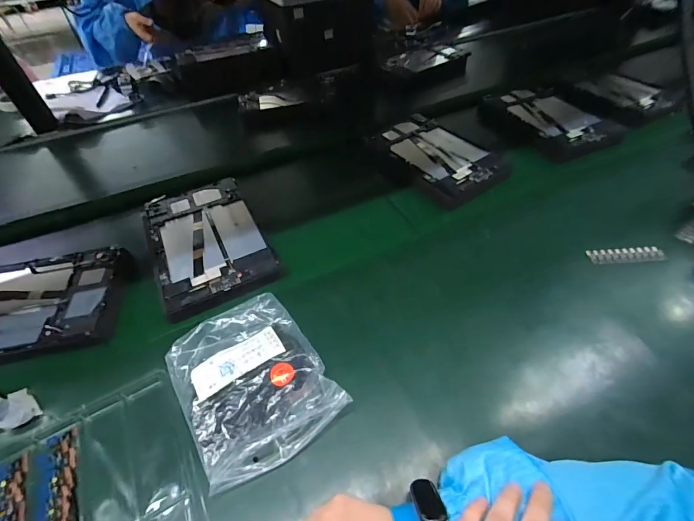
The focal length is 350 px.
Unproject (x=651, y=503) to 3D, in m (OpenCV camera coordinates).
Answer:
(0.208, 0.166, 0.239)

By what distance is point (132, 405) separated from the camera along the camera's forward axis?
1.224 feet

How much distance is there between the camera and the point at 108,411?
370 millimetres

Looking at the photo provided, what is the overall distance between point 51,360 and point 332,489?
0.35 m

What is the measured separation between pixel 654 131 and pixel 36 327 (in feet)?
3.66

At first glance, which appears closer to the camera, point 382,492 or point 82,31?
point 382,492

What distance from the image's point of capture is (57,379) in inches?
15.33

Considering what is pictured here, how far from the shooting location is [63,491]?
1.047 feet

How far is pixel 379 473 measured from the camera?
32.5 cm

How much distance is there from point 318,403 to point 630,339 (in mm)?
370

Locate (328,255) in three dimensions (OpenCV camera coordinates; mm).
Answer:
(-27, -7, 520)

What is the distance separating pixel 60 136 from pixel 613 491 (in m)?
1.11

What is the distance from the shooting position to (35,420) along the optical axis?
365 millimetres

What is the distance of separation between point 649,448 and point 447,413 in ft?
0.58

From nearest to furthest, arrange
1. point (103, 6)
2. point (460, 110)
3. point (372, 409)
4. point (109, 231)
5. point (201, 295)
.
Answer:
point (372, 409)
point (201, 295)
point (109, 231)
point (460, 110)
point (103, 6)

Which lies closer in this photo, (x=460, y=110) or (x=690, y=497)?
(x=690, y=497)

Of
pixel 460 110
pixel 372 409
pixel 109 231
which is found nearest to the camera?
pixel 372 409

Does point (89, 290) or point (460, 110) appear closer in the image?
point (89, 290)

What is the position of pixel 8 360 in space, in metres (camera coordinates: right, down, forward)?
(-0.376, 0.111, 0.388)

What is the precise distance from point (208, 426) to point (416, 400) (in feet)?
0.70

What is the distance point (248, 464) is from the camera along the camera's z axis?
0.33 m

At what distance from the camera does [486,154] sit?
61.8 centimetres

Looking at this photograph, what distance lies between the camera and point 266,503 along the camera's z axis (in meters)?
0.31
